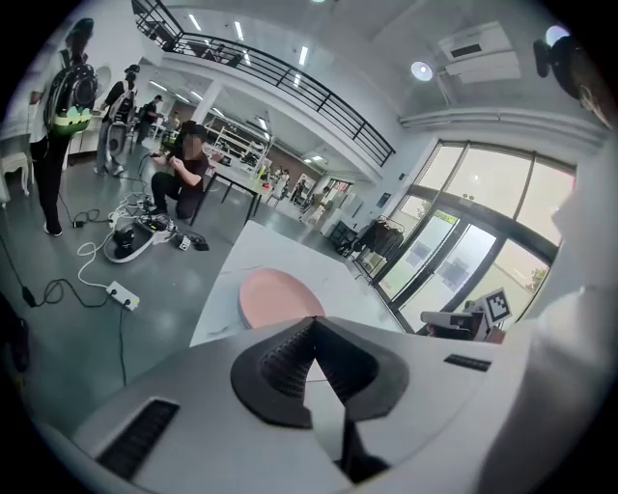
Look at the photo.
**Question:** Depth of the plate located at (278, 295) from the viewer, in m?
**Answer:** 0.410 m

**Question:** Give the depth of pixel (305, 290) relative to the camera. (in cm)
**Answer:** 46.2 cm

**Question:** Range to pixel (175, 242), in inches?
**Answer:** 44.9 in

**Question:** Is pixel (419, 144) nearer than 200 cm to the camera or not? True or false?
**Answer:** false

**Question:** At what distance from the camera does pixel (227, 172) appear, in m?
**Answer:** 1.526 m

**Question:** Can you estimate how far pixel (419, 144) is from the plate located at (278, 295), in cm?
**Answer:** 531.9 cm

